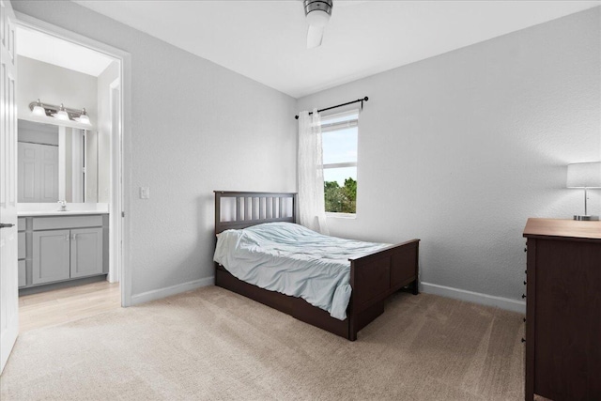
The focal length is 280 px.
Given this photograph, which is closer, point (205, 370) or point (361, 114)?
point (205, 370)

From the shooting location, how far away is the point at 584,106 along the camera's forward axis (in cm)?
237

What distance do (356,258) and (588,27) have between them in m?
2.73

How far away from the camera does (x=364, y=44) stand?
2896mm

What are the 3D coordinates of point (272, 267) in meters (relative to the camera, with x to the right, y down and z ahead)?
(-0.25, 0.61, 2.61)

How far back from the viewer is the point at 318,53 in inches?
122

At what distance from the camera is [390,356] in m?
1.89

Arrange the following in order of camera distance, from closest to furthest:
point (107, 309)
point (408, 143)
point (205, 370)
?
point (205, 370) → point (107, 309) → point (408, 143)

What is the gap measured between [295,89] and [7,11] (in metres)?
2.98

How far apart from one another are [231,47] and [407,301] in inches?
127

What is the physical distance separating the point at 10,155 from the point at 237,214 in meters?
2.08

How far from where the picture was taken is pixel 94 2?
92.7 inches

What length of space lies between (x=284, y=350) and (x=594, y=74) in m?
3.29

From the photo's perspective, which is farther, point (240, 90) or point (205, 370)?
point (240, 90)

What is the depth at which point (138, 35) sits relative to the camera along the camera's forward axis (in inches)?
108

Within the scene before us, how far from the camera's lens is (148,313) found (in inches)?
100

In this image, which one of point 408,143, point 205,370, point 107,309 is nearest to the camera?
point 205,370

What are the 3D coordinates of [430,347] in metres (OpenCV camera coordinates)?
(0.92, 1.04, 2.01)

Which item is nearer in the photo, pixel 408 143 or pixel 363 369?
pixel 363 369

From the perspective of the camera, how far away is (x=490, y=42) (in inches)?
109

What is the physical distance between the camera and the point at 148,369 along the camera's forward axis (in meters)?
1.72

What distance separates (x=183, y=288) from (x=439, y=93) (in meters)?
3.52

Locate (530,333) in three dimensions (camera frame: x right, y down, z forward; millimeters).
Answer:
(1113, 647, 1374)
